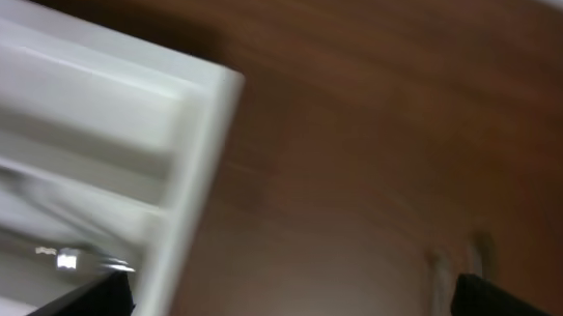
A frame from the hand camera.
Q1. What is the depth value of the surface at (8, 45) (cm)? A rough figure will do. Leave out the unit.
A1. 30

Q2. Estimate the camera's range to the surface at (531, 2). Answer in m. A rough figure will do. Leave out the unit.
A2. 0.31

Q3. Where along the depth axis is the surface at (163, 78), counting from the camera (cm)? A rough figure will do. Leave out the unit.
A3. 26

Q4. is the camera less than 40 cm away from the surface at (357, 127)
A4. Yes

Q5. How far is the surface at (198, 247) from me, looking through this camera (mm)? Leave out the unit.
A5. 306

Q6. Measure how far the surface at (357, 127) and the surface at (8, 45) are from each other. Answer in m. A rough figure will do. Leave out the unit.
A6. 0.32

